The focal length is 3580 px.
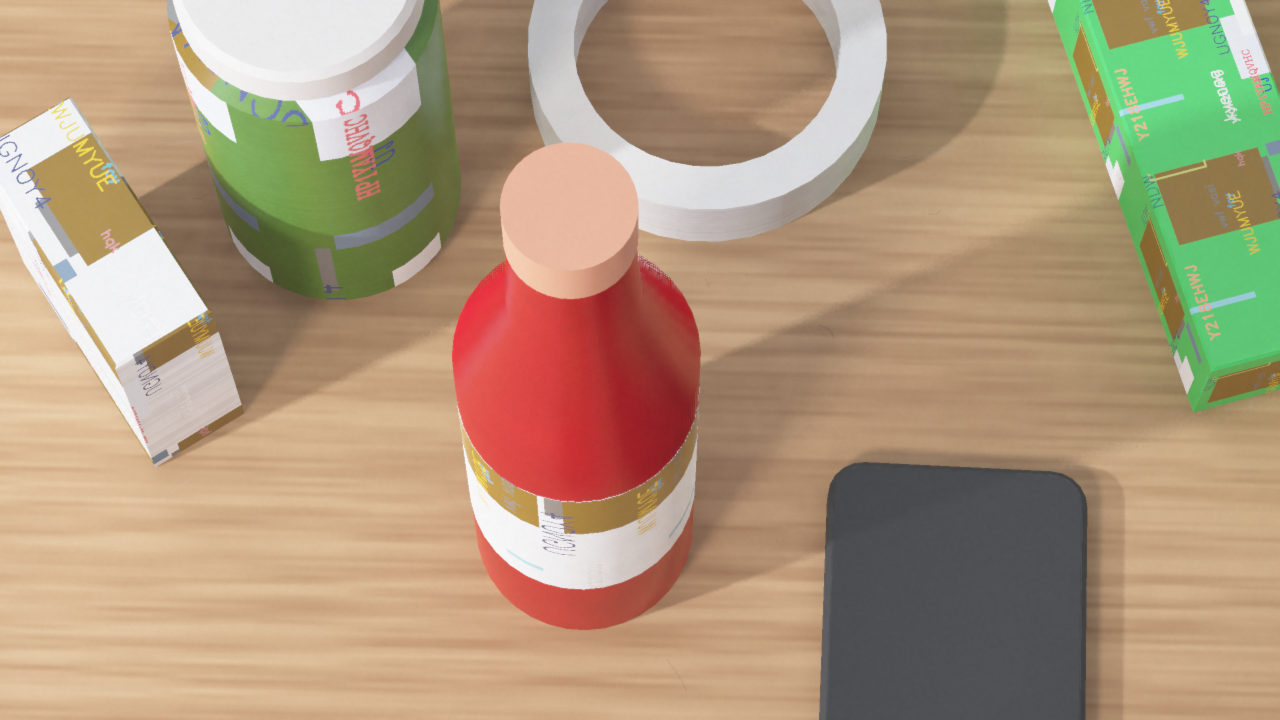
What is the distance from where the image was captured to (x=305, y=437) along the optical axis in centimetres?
100.0

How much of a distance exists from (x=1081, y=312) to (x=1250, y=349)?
5.9cm

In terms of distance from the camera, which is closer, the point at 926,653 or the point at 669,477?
the point at 669,477

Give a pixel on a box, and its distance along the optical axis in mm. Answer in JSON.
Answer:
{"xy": [115, 283], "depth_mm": 928}

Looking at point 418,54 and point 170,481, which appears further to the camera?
point 170,481

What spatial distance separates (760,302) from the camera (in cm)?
101.4

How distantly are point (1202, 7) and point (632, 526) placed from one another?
0.237 meters

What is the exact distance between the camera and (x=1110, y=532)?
0.991 m

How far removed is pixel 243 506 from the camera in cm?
99.3

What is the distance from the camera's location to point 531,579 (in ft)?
3.106

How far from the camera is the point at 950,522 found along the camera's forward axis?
3.225 feet

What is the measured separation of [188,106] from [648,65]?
0.134 metres

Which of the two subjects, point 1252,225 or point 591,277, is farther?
point 1252,225

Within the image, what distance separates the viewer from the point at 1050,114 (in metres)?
1.034

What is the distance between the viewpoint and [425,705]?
974 mm

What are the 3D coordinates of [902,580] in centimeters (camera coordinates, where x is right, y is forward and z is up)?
(7.2, 97.7, -6.0)

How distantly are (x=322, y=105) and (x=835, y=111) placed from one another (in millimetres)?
178

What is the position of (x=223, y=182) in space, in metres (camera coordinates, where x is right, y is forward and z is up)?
(-0.112, 0.961, 0.048)
